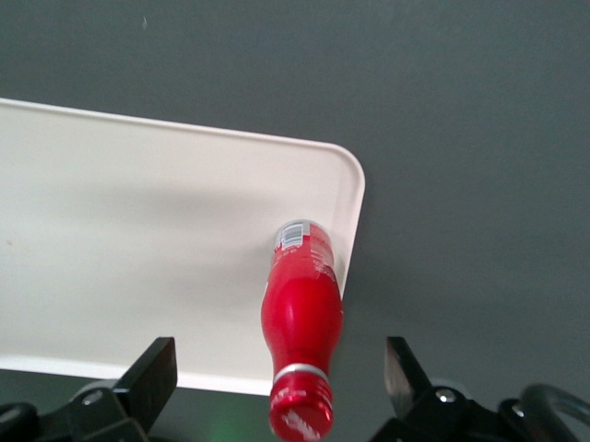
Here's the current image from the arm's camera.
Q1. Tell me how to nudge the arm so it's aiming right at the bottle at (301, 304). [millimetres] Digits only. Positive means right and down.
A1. [11, -4]

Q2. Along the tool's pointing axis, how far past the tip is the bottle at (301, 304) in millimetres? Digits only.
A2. 36

